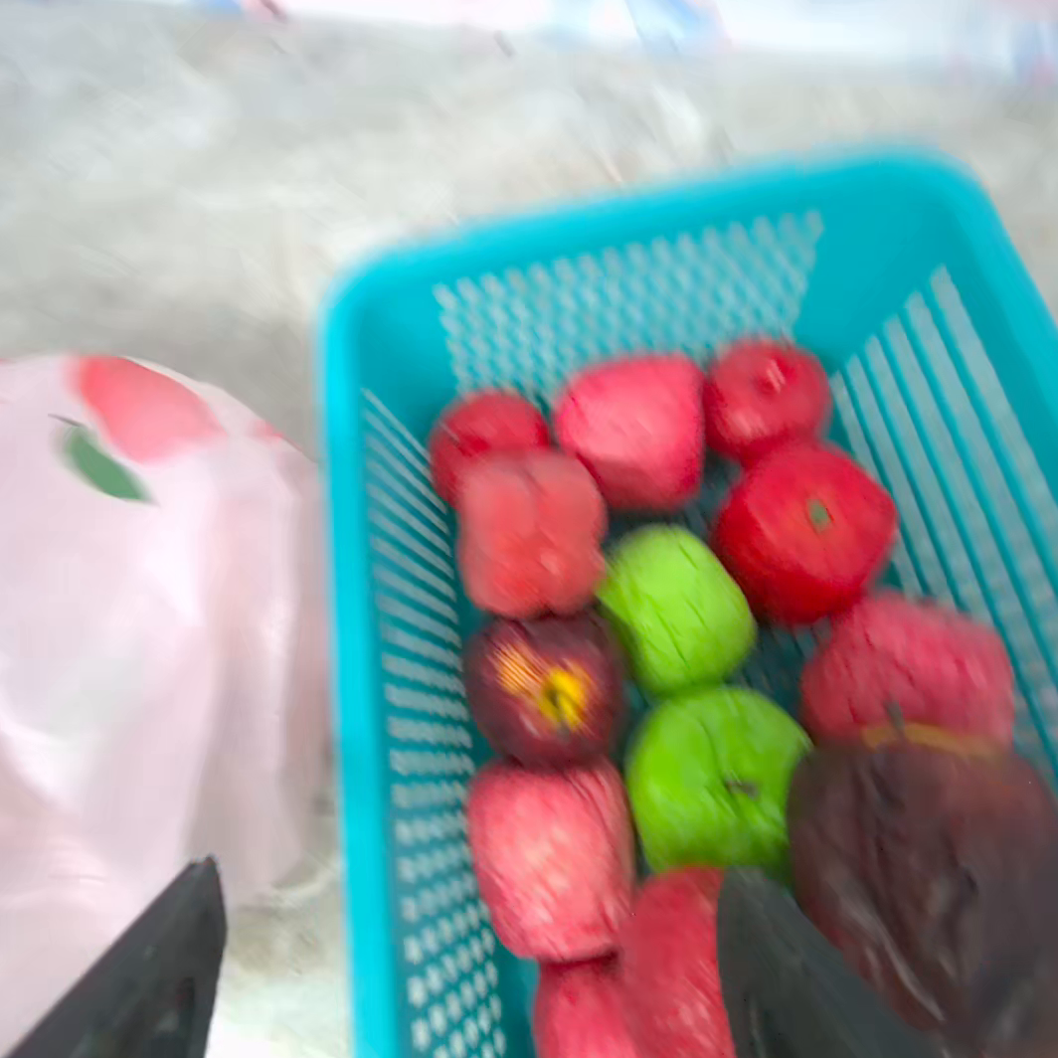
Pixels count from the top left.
The red apple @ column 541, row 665 is where the red fruit @ column 806, row 520 has to end up. Which way does it move, left or right?
Left.
Toward the red fruit @ column 806, row 520 in the image: is the teal basket @ column 859, row 256 moved up or down?
Down.
Compared with the green fruit @ column 674, row 604, is the teal basket @ column 859, row 256 on the right or the left in the picture?
Right.
If the gripper fingers can only open to 10 cm, is the red apple narrow enough to fit between them? Answer yes or no.
Yes.
In terms of width, is the green fruit @ column 674, row 604 smaller than 9.7 cm? Answer yes or no.
Yes.
Is the red fruit @ column 806, row 520 more than 10 cm wide? Answer yes or no.
No.
Relative to the teal basket @ column 859, row 256, is the red apple up or down in the image?
Down.
Considering only the vertical axis of the image, is the green fruit @ column 674, row 604 down or up from the teal basket @ column 859, row 256?
Down.
